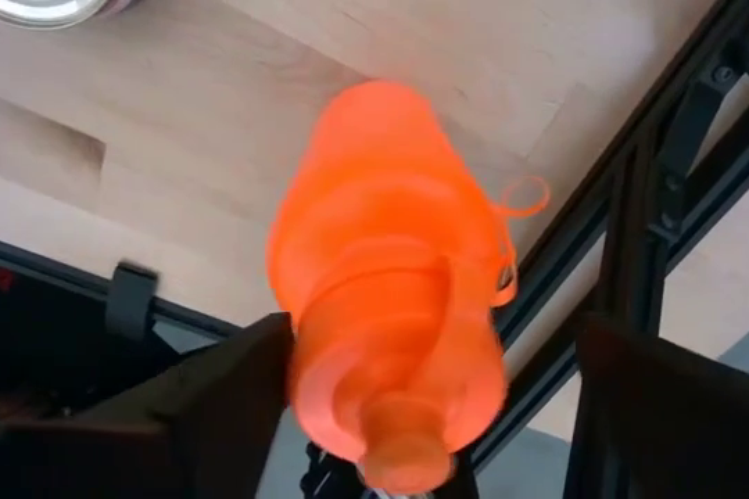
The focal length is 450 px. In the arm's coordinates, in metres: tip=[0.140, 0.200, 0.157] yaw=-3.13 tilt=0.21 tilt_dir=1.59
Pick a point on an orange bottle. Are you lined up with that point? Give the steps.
Orange bottle: pixel (387, 264)
Where the gripper would land: (432, 327)
Gap right in the image ≈ -0.011 m
Gap up in the image ≈ 0.016 m
Image right, in the arm's axes = (cos(yaw), sin(yaw)) = (cos(-3.13), sin(-3.13)) = (-1.000, -0.012)
Image up, in the arm's axes = (-sin(yaw), cos(yaw)) = (0.012, -1.000)
Move = gap right × image right + gap up × image up = -0.011 × (-1.000, -0.012) + 0.016 × (0.012, -1.000) = (0.011, -0.016) m
Goal = tip + move = (0.140, 0.200) + (0.011, -0.016) = (0.151, 0.184) m
Length of the move = √(0.011² + (-0.016)²) = 0.019 m
Lined up (within 0.02 m)? 0.019 < 0.02, so yes
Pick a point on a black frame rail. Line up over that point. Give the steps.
Black frame rail: pixel (620, 265)
Where the gripper would land: (432, 327)
Gap right in the image ≈ 0.096 m
Gap up in the image ≈ -0.041 m, after correcting for the viewing angle (in raw pixels, the point is above the landing spot)
Image right, in the arm's axes = (cos(yaw), sin(yaw)) = (cos(-3.13), sin(-3.13)) = (-1.000, -0.012)
Image up, in the arm's axes = (-sin(yaw), cos(yaw)) = (0.012, -1.000)
Move = gap right × image right + gap up × image up = 0.096 × (-1.000, -0.012) + (-0.041) × (0.012, -1.000) = (-0.096, 0.040) m
Goal = tip + move = (0.140, 0.200) + (-0.096, 0.040) = (0.044, 0.240) m
Length of the move = √((-0.096)² + 0.040²) = 0.104 m
Lined up before the move (within 0.02 m)? 0.104 ≥ 0.02, so no
